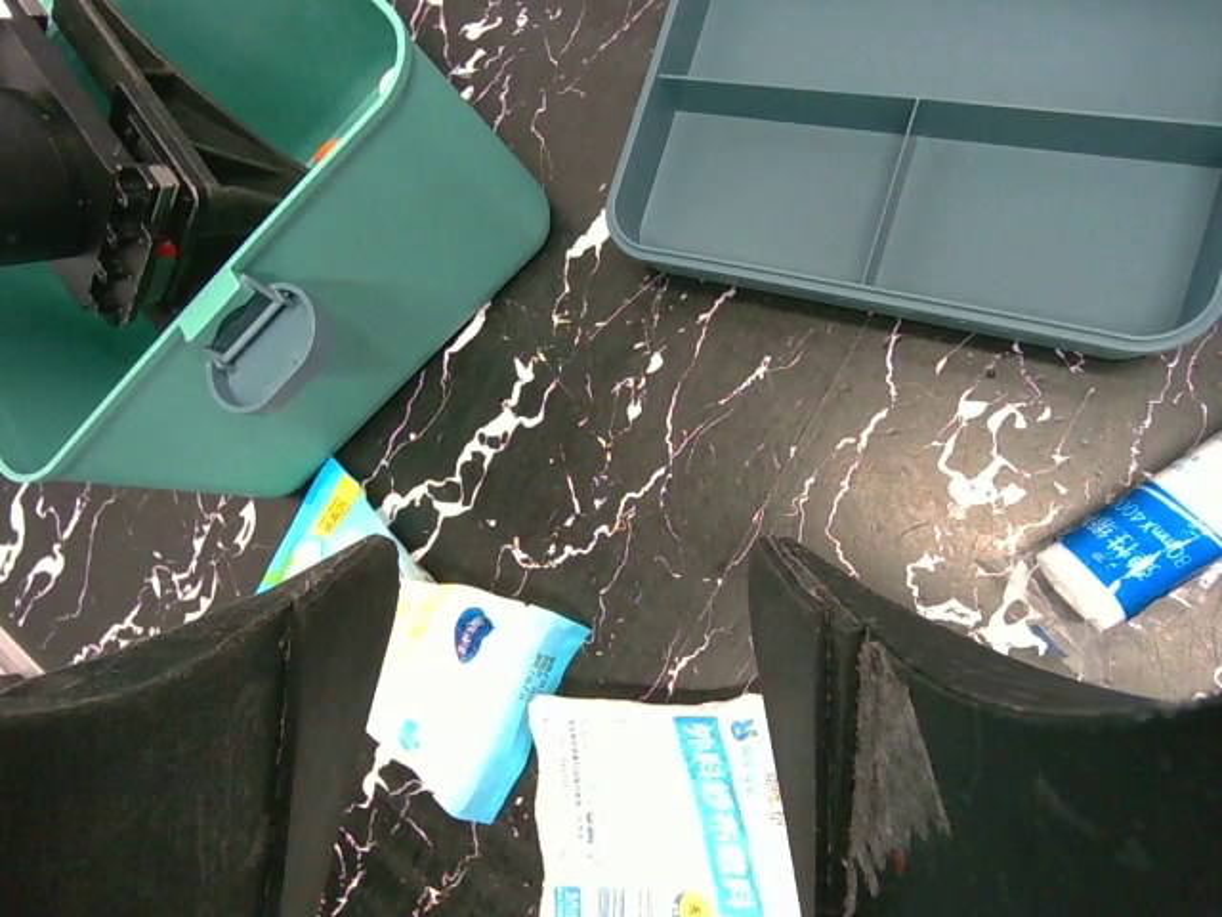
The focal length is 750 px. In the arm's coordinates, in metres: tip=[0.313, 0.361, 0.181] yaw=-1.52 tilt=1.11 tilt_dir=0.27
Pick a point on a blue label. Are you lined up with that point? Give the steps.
Blue label: at (1142, 545)
Spot straight below the gripper: (741, 576)
Offset right in the image ≈ 0.129 m
Offset up in the image ≈ 0.005 m
Image right, in the arm's axes = (cos(yaw), sin(yaw)) = (cos(-1.52), sin(-1.52)) = (0.051, -0.999)
Image up, in the arm's axes = (-sin(yaw), cos(yaw)) = (0.999, 0.051)
Move = offset right × image right + offset up × image up = 0.129 × (0.051, -0.999) + 0.005 × (0.999, 0.051) = (0.012, -0.129) m
Goal = tip + move = (0.313, 0.361) + (0.012, -0.129) = (0.325, 0.232) m
Distance to move = √(0.012² + (-0.129)²) = 0.130 m
Lined up (within 0.02 m)? 0.130 ≥ 0.02, so no
